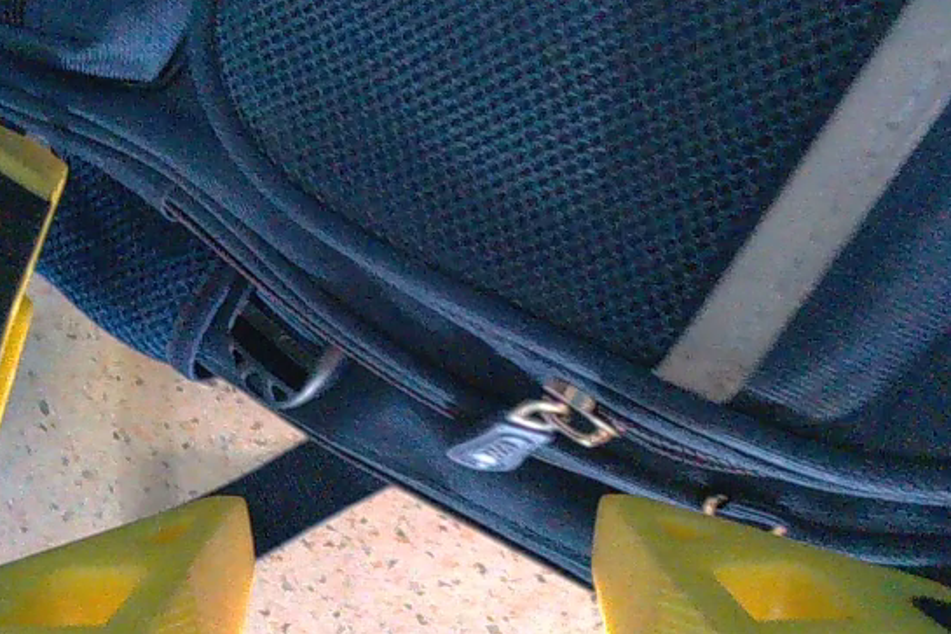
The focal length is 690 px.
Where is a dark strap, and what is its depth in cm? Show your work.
Pixel: (299, 486)
Edge pixels: (279, 457), (316, 525)
Size in the image = √((316 − 279)² + (525 − 457)²) = 77 px
Actual size ≈ 2.4 cm
Depth = focal length × actual size / size in the image = 690 × 2.4 / 77 = 21.5 cm
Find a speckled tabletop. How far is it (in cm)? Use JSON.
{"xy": [114, 432], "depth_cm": 22.9}
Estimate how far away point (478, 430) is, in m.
0.136
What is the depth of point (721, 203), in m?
0.102
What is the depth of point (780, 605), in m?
0.072
